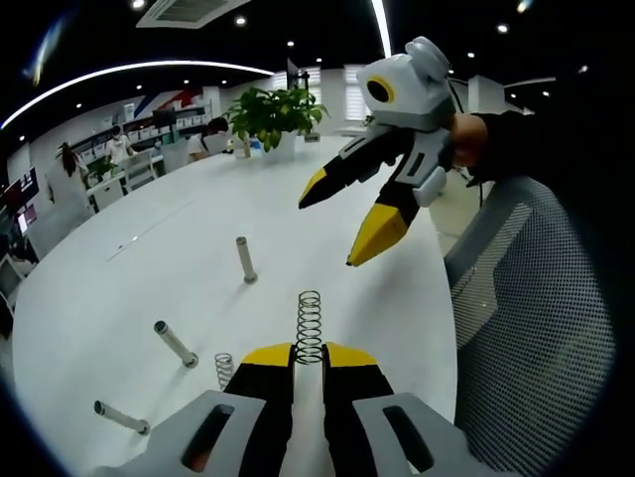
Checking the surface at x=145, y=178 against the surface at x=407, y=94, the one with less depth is the surface at x=407, y=94.
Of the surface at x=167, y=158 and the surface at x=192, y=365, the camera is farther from the surface at x=167, y=158.
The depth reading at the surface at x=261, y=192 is 0.500m.
